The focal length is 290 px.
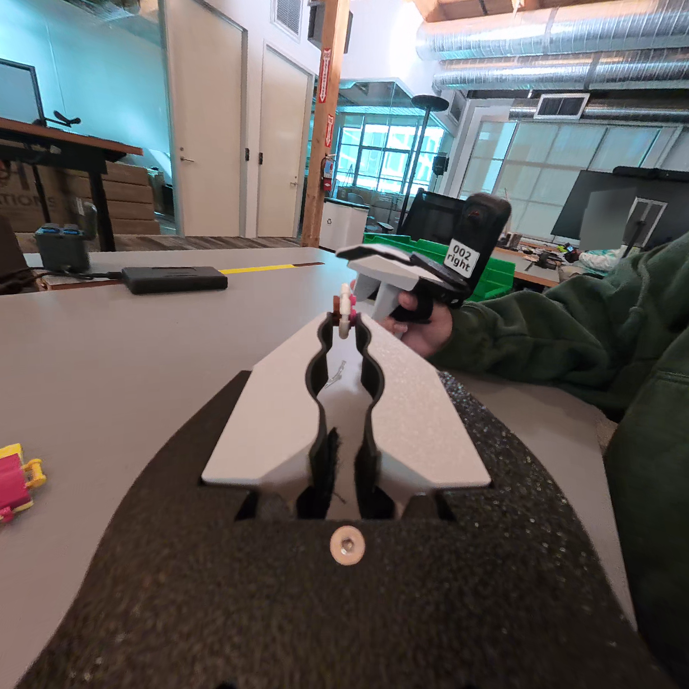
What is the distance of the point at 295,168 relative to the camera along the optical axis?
4.904 metres

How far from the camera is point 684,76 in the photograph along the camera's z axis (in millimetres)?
3314

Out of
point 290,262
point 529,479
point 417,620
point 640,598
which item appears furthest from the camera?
point 290,262

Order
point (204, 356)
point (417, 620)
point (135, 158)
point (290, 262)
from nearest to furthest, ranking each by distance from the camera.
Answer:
point (417, 620) < point (204, 356) < point (290, 262) < point (135, 158)

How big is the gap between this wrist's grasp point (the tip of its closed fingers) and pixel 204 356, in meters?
0.198

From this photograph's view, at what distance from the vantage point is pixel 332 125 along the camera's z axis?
3352 mm

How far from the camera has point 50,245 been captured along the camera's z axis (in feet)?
1.240

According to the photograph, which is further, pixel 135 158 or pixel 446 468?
pixel 135 158

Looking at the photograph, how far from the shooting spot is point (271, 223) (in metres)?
4.908

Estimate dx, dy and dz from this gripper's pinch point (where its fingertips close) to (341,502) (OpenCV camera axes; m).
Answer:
(-0.002, 0.112, 0.025)

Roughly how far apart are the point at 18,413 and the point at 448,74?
6077 millimetres

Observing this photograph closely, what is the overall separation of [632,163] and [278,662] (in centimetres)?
736.4

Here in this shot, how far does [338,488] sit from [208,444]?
13.6cm

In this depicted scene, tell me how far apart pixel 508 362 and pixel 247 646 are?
38.9 cm

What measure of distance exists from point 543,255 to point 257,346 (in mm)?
2504

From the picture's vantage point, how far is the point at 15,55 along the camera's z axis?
2302mm

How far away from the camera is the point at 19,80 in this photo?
152.1 cm

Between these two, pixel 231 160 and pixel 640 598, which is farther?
pixel 231 160

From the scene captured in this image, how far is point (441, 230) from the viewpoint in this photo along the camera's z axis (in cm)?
224.2

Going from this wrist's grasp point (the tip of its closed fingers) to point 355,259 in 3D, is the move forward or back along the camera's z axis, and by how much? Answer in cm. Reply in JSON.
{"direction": "forward", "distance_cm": 8.3}

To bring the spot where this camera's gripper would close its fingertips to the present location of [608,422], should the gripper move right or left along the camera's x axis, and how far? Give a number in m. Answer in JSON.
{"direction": "right", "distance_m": 0.287}

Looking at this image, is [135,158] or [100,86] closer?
[100,86]

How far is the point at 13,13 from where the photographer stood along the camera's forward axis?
223.1 centimetres

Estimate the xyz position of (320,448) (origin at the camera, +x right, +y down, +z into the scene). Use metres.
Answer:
(-0.006, 0.026, 0.072)

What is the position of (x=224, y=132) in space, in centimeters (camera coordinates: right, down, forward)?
(-157.2, -276.1, 377.3)

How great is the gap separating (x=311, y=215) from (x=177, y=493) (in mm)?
4036

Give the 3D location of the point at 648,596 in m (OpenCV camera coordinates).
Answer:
(0.177, 0.147, 0.168)
